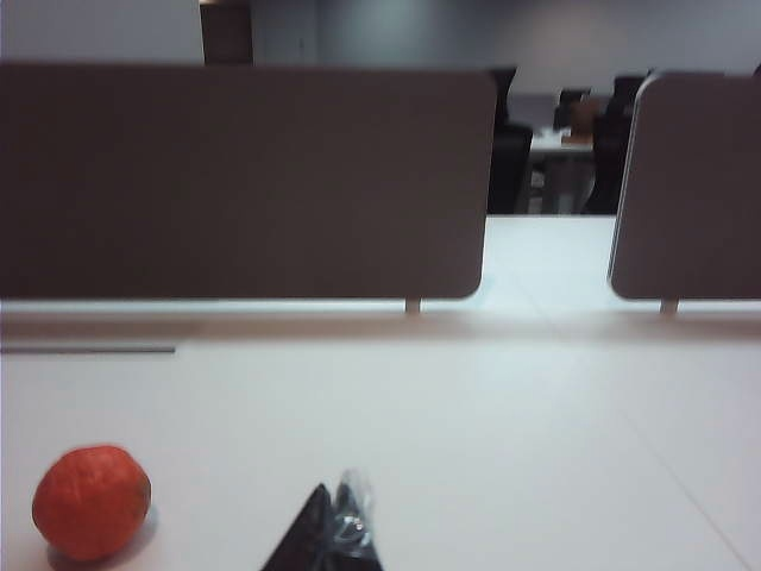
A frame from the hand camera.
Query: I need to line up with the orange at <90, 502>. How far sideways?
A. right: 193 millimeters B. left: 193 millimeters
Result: B
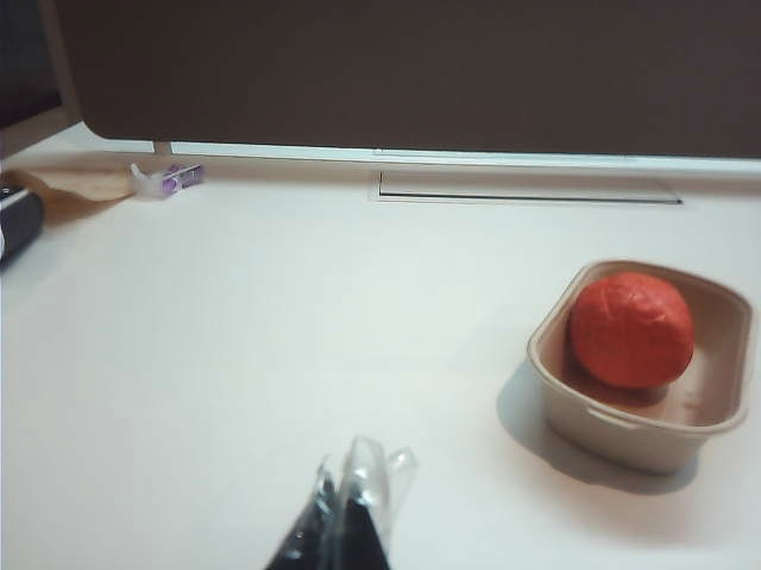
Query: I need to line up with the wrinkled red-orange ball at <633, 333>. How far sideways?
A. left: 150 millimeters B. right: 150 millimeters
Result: B
